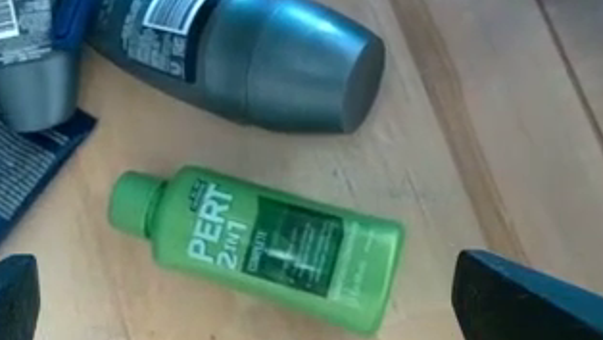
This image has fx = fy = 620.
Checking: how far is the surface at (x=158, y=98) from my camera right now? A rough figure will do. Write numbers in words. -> Nine inches.
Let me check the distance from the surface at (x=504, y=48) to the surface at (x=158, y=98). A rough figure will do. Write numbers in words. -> Five inches.
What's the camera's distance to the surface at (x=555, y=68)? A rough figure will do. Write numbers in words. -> Nine inches.
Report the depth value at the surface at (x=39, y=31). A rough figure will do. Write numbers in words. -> Nine inches.
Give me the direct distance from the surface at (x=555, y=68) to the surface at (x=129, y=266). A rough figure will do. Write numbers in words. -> Seven inches.
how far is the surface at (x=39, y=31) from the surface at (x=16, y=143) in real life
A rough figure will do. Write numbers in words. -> Two inches.
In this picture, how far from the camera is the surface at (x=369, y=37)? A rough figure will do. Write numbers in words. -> Eight inches.
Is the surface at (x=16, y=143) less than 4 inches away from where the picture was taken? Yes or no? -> No.
